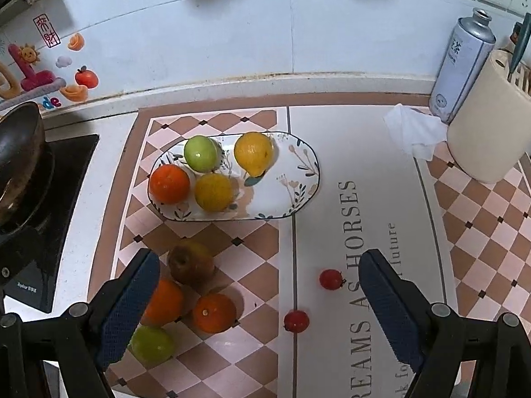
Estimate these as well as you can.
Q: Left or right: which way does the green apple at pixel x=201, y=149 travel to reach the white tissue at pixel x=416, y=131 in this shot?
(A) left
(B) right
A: B
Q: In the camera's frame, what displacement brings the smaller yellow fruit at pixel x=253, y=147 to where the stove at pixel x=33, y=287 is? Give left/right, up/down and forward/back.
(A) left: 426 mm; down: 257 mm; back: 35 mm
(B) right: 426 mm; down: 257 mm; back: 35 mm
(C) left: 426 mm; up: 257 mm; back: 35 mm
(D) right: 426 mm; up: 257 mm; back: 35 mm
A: A
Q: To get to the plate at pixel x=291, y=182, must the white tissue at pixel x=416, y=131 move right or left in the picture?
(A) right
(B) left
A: B
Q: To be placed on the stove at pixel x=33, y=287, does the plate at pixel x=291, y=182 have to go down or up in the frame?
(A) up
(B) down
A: B
